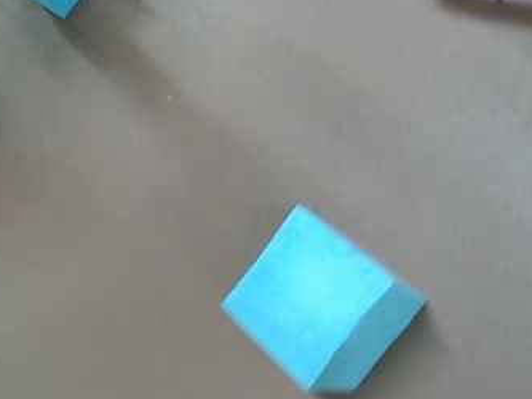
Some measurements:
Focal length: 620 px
(1) i wonder if the block is wider than 2 in
(yes/no)
Solution: yes
